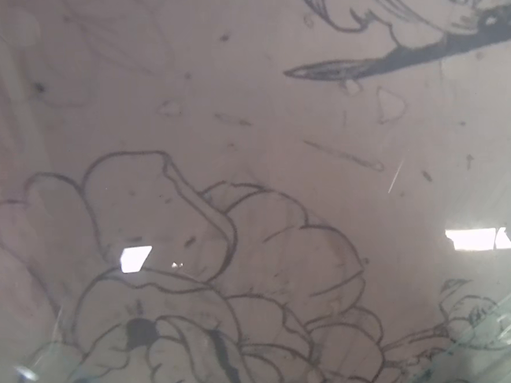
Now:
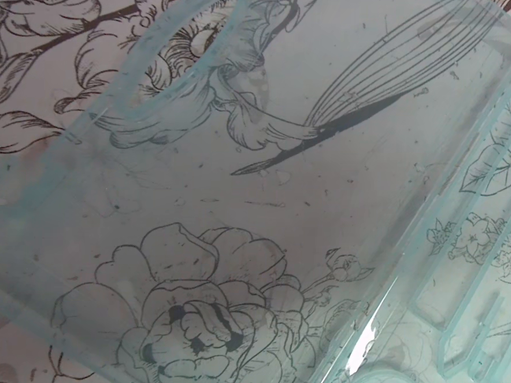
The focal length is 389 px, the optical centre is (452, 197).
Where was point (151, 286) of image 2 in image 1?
[98, 271]
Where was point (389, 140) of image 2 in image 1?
out of view
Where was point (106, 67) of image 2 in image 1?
out of view
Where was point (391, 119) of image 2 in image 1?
out of view
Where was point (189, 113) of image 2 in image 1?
out of view
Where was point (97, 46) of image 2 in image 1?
out of view
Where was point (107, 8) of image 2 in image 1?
out of view
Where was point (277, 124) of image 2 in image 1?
out of view
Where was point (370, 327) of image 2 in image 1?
out of view
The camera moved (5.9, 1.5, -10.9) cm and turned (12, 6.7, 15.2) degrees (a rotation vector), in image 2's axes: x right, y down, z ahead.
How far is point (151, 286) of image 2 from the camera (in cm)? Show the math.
Match in image 1: (98, 271)
Lens distortion: small
Without the rotation = (98, 271) rotated by (-12, -6.7, -15.2) degrees = (14, 499)
Parallax in y = 499 - 286 = 213 px
Pixels from centre = 499 - 197 = 302 px
Depth = (focal length · move down - pixels from centre · move ahead) / parallax = (389 · 1.5 - 302 · (-10.9)) / 213 = (583.5 - (-3291.8)) / 213 = 3875.3 / 213 = 18.2 cm
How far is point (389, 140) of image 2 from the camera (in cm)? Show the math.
Match in image 1: out of view, so can't triangulate
Estimated depth ≈ 21.4 cm
